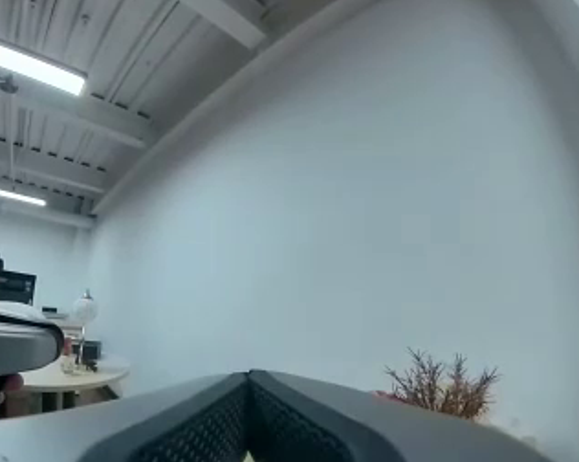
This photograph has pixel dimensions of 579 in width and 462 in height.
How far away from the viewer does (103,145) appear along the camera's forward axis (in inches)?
116.16

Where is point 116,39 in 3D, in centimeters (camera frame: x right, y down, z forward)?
(-127.8, -149.0, 162.8)

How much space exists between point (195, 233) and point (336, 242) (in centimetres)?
104.6

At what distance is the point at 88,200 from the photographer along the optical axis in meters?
4.037

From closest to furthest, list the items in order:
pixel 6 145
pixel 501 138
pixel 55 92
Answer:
1. pixel 501 138
2. pixel 55 92
3. pixel 6 145

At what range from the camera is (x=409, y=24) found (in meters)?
1.035

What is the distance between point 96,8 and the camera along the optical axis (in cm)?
133.7

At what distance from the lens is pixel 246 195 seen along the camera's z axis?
1501 mm

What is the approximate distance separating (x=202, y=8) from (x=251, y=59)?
1.408ft

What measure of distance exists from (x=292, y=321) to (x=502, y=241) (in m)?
0.822

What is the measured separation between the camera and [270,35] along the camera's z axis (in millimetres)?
1501

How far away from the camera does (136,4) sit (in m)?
1.393

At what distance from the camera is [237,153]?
1.641 meters

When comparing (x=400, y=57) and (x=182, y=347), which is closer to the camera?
(x=400, y=57)

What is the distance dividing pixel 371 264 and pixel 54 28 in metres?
2.651

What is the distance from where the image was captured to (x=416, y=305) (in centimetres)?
84.9

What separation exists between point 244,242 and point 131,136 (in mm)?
1969

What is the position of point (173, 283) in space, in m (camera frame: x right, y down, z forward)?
(-0.811, 0.367, 1.806)

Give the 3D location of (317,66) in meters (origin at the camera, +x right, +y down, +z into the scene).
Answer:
(0.163, -0.858, 1.341)

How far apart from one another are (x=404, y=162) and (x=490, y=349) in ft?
2.203

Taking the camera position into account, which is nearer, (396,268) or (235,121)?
(396,268)

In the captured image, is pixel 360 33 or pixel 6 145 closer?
pixel 360 33

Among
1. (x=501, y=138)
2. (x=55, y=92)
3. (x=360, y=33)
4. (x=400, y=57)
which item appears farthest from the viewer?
(x=55, y=92)
